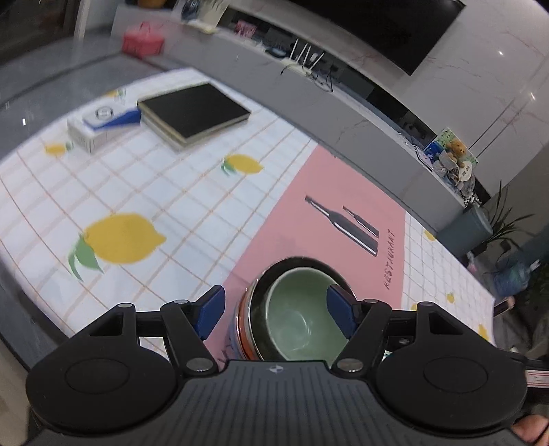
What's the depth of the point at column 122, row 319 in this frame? 7.9 cm
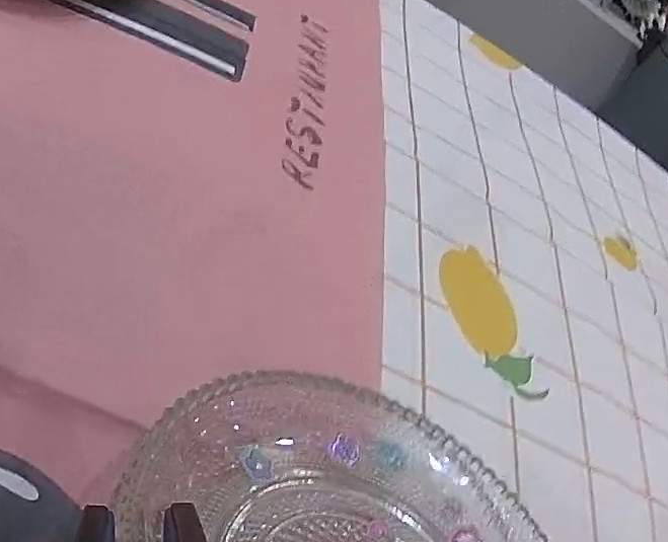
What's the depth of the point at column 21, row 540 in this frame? 16.9 cm
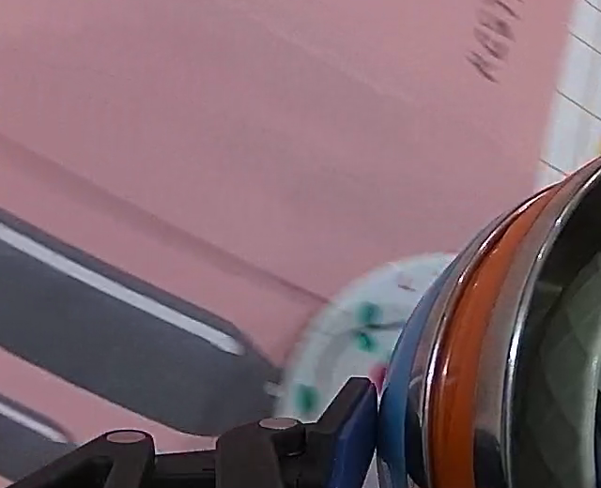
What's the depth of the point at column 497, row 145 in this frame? 32.0 cm
